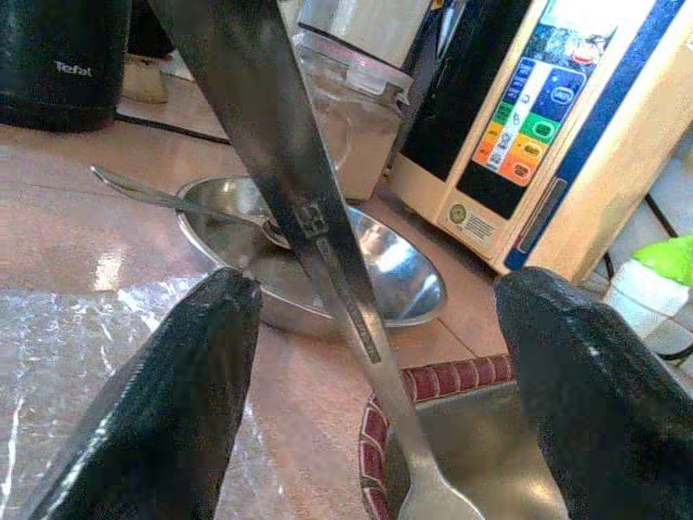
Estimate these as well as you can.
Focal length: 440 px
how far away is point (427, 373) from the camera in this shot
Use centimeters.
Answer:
25.9 centimeters.
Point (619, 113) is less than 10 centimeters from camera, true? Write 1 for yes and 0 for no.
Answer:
0
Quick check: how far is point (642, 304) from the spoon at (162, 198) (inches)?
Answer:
14.8 inches.
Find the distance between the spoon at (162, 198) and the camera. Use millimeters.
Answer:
232 millimeters.
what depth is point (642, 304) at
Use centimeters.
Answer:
36.0 centimeters.
